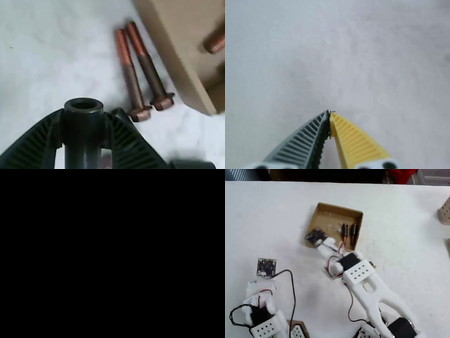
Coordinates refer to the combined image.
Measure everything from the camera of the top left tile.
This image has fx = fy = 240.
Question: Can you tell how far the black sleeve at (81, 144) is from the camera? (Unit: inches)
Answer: around 5 inches

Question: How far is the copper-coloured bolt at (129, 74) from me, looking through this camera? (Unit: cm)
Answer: around 19 centimeters

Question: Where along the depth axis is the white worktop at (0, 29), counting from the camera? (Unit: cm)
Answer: around 18 centimeters

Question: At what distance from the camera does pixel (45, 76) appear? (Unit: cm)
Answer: around 19 centimeters

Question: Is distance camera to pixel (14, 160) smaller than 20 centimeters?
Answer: yes

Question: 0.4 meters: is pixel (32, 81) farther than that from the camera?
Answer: no

